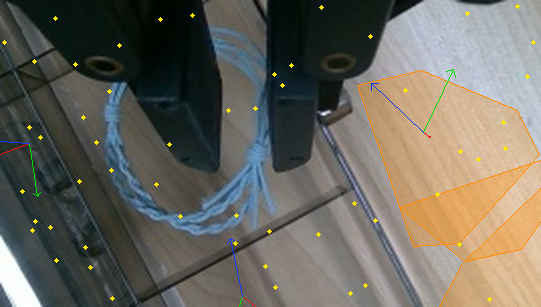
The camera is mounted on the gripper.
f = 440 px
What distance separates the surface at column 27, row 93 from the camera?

175 millimeters.

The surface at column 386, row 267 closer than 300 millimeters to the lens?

Yep.

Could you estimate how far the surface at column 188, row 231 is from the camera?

167 millimeters.

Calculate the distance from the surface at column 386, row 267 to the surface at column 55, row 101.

141 millimeters.

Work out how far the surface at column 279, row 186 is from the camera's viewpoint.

163 millimeters.

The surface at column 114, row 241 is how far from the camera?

171 millimeters.

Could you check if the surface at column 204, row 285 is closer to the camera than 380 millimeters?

Yep.

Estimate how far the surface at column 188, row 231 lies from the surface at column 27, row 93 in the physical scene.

83 millimeters.

